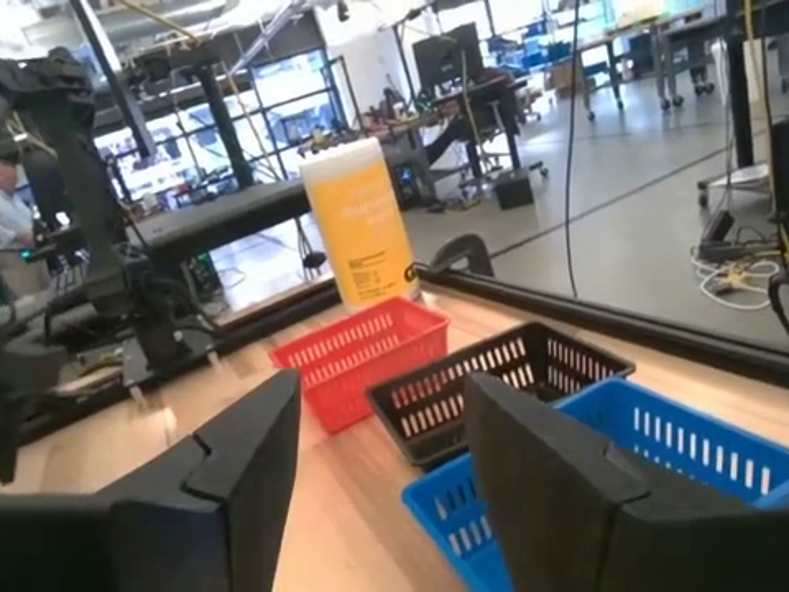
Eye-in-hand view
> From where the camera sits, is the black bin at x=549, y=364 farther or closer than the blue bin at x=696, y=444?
farther
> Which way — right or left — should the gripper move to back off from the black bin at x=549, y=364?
left
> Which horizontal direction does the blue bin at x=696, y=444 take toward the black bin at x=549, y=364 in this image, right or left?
left
